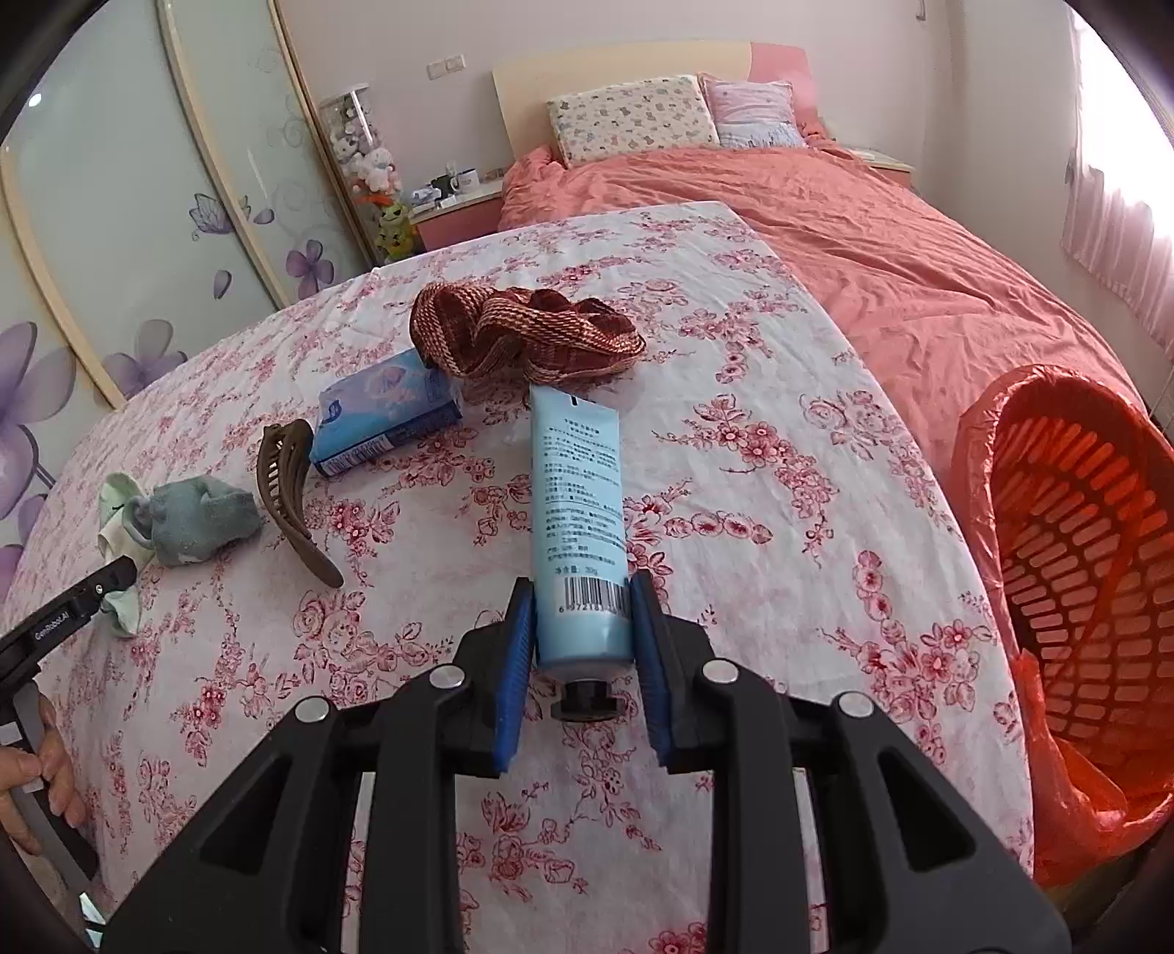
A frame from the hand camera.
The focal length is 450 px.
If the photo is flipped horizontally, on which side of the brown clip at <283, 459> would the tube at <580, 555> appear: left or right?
left
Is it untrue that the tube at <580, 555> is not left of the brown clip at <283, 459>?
no
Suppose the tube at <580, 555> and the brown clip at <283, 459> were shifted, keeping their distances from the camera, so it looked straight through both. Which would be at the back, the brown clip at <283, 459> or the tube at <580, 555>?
the brown clip
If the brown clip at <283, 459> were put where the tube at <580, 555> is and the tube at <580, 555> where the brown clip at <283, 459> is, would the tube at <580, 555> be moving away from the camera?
yes
